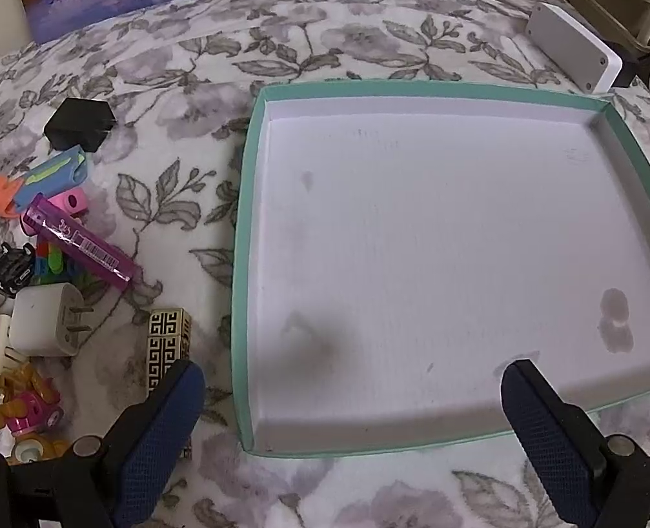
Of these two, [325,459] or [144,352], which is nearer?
[325,459]

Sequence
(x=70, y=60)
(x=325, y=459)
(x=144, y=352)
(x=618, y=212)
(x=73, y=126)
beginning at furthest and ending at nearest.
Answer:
(x=70, y=60) > (x=73, y=126) > (x=618, y=212) > (x=144, y=352) > (x=325, y=459)

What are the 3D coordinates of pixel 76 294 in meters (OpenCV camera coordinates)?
(-0.155, 0.019, 0.212)

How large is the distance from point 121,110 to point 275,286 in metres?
0.22

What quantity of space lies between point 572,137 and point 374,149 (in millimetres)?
172

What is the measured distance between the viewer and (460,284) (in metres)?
0.22

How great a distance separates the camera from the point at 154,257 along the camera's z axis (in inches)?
9.19

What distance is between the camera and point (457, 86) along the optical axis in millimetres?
256

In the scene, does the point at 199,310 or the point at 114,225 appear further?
the point at 114,225

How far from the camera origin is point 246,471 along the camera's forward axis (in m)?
0.18

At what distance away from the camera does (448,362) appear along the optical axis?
0.645 feet

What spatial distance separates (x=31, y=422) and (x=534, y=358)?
0.28 meters

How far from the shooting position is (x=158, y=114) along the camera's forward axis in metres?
0.29

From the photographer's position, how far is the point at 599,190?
244mm

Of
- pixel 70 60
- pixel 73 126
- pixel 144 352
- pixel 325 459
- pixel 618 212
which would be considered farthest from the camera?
pixel 70 60

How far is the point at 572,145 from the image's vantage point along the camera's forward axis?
0.870 ft

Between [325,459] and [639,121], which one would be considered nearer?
[325,459]

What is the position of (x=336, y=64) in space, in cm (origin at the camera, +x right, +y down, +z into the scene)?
(0.8, -17.1, 31.2)

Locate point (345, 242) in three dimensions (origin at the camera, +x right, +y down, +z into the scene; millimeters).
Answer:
(12, -13, 231)

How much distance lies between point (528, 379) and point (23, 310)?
257 mm

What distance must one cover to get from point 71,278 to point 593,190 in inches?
14.44

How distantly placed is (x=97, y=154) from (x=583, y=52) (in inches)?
17.76

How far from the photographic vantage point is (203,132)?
0.28m
